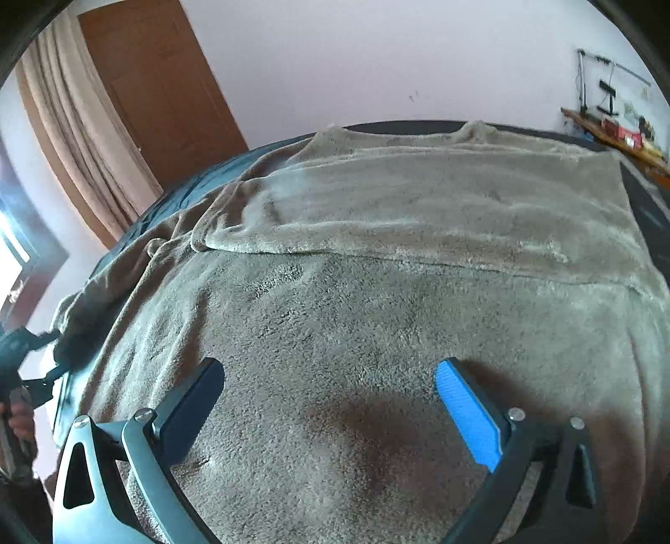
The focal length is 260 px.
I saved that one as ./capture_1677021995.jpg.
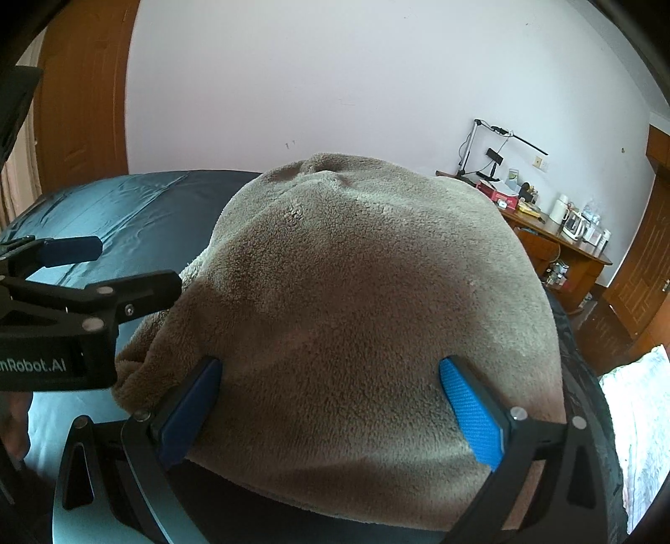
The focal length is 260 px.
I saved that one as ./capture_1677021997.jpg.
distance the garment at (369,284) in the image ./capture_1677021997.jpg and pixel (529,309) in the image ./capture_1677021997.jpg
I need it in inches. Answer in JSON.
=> {"answer_in": 3.9}
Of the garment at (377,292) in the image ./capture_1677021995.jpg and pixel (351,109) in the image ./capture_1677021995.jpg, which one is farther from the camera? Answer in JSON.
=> {"answer": "pixel (351,109) in the image ./capture_1677021995.jpg"}
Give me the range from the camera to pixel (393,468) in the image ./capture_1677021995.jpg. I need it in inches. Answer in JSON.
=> {"answer_in": 3.3}
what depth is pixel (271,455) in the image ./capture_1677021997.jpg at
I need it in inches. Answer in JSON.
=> {"answer_in": 3.6}
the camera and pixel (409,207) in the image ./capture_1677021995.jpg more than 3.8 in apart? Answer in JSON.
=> {"answer": true}
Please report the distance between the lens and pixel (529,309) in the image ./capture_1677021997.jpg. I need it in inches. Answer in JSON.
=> {"answer_in": 4.7}
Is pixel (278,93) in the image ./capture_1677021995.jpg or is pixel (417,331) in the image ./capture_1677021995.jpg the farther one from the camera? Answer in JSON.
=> {"answer": "pixel (278,93) in the image ./capture_1677021995.jpg"}
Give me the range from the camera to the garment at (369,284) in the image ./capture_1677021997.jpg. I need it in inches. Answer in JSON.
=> {"answer_in": 5.0}
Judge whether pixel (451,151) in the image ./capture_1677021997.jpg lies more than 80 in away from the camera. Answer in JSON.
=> {"answer": false}
